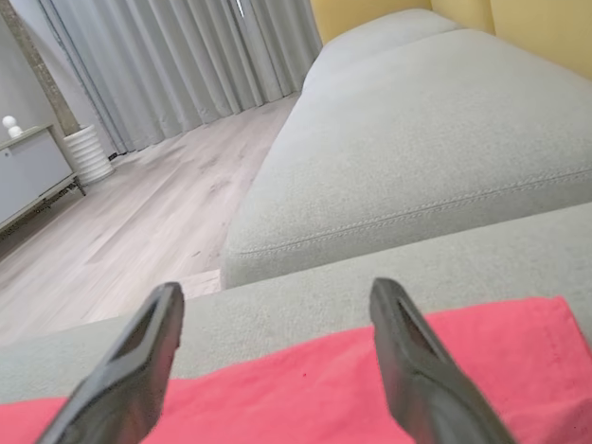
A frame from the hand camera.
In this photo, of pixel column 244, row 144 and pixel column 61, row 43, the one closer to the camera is pixel column 244, row 144.
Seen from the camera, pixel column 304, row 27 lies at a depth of 3.5 m.
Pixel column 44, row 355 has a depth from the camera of 0.4 m.
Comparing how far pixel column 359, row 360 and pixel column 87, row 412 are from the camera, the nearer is pixel column 87, row 412.
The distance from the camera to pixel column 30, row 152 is 2.6 m.
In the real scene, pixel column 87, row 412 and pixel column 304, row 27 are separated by 3.7 m, point to point.
